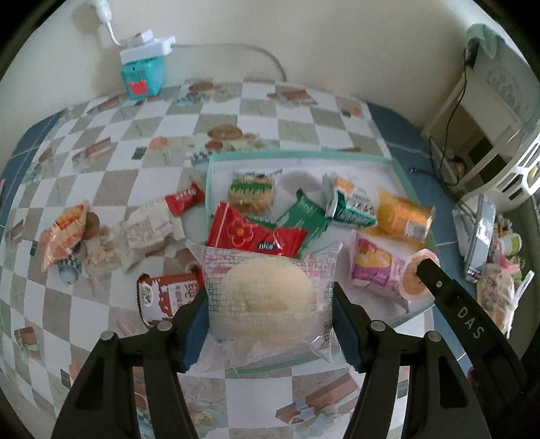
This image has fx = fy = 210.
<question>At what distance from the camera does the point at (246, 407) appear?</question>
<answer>Approximately 153 mm.</answer>
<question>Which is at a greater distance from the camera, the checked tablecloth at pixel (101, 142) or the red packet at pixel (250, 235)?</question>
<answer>That would be the checked tablecloth.</answer>
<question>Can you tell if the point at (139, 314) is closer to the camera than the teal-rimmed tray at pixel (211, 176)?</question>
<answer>yes</answer>
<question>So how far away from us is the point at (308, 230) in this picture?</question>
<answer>That's 208 mm.</answer>
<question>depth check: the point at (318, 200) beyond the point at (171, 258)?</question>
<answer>yes</answer>
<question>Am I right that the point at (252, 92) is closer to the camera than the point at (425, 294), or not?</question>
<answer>no</answer>
